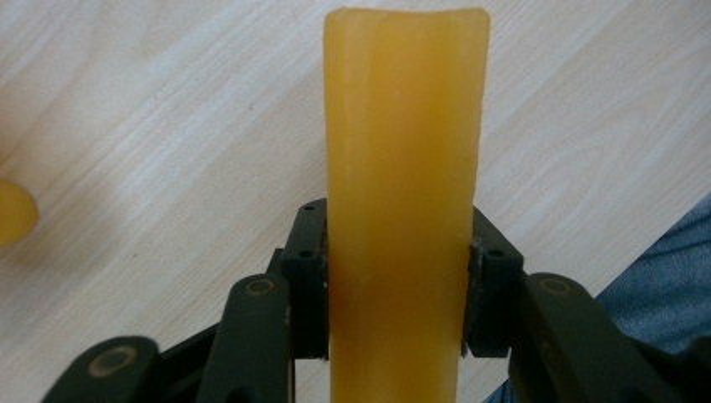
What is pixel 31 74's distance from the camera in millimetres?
153

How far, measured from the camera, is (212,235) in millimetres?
172

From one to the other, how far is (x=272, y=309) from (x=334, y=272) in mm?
17

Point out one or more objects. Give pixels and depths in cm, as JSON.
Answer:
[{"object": "orange block", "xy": [406, 193], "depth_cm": 7.0}]

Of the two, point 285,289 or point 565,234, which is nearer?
point 285,289

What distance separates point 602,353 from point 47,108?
20.7cm

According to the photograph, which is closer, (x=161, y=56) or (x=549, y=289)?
(x=549, y=289)

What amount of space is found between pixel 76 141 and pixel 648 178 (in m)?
0.29

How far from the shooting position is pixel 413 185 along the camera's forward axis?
0.228ft

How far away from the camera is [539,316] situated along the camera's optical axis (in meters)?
0.06

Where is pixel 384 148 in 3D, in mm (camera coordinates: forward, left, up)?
(67, -5, 10)

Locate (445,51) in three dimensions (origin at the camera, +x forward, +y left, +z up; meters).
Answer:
(0.062, -0.015, 0.026)

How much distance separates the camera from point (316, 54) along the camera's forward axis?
6.64 inches

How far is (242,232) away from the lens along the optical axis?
0.17 meters

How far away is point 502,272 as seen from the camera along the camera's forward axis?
73 millimetres

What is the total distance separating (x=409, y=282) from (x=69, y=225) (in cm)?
16.6

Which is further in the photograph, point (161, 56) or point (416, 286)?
point (161, 56)

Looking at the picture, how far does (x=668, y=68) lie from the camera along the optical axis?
0.19 metres
